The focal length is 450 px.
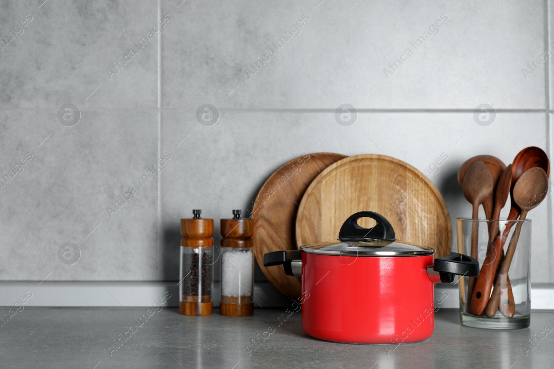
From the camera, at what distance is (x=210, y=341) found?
767 millimetres

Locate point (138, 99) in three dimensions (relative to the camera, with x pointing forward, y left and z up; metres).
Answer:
(1.08, 0.33, 0.21)

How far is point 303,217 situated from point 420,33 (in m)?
0.53

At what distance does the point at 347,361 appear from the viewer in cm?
67

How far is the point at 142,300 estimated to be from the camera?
104 cm

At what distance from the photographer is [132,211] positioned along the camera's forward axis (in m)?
1.07

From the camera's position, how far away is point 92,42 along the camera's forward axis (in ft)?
3.57

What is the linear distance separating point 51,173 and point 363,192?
2.42 feet

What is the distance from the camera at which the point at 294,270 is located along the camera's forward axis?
0.82 metres

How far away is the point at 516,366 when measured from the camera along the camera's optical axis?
0.66 metres

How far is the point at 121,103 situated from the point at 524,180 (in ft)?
2.98

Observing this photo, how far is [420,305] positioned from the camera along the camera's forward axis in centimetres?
74

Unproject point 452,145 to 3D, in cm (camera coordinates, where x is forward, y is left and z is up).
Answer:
(107, -42, 9)

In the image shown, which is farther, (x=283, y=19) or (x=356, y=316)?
(x=283, y=19)

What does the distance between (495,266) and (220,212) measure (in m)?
0.60

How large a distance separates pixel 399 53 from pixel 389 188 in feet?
1.09

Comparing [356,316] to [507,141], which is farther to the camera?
[507,141]

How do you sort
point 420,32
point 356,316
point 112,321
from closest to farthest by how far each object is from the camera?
point 356,316 < point 112,321 < point 420,32

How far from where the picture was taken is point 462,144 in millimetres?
1070

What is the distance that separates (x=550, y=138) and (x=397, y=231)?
446 mm

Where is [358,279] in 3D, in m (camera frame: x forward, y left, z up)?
(0.72, -0.13, -0.15)

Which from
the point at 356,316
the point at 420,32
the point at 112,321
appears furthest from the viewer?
the point at 420,32
